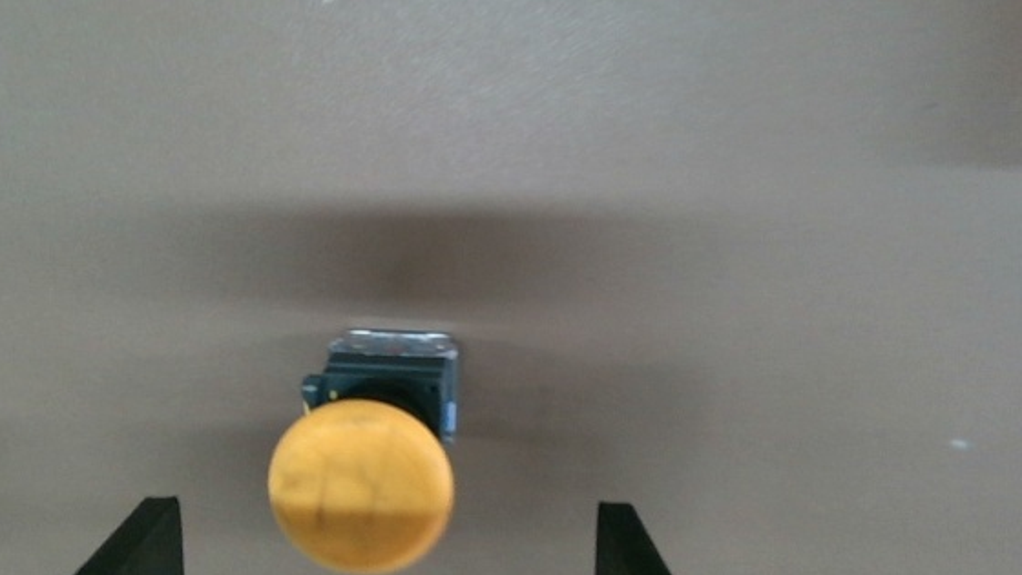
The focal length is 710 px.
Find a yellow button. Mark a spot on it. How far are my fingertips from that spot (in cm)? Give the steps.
Where the fingertips would meet: at (396, 521), depth ≈ 16.4 cm
Yellow button: at (358, 475), depth ≈ 14.3 cm
Ahead = object depth - fingertip depth = 14.3 - 16.4 = -2.1 cm
Right of the fingertips ≈ -0.6 cm
Down from the fingertips ≈ -1.7 cm
Total distance = √(ahead² + right² + down²) = √((-2.1)² + (-0.6)² + (-1.7)²) = 2.8 cm
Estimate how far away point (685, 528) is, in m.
0.23
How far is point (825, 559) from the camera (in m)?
0.23
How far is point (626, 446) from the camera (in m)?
0.22
